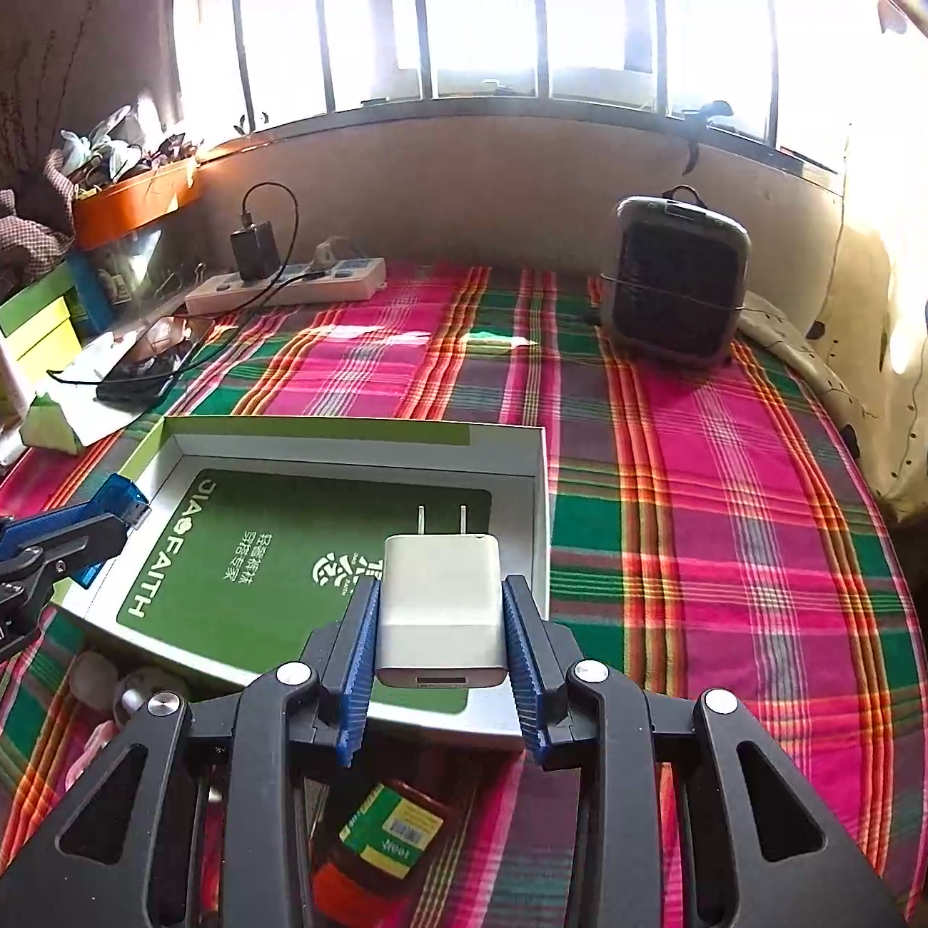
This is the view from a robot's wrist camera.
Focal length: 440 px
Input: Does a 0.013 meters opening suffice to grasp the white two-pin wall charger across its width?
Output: No
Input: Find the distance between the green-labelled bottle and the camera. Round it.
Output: ~0.10 meters
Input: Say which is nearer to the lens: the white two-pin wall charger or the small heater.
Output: The white two-pin wall charger
